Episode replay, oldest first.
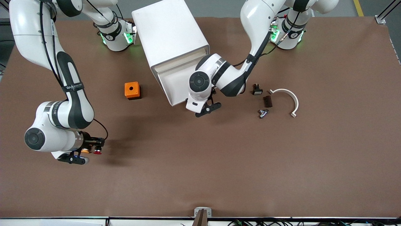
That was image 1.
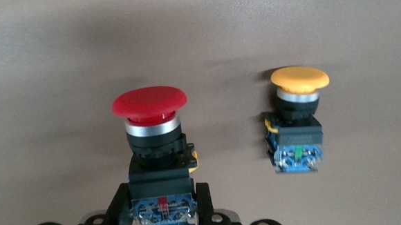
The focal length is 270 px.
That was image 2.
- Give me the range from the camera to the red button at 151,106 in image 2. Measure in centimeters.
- 13.0 cm
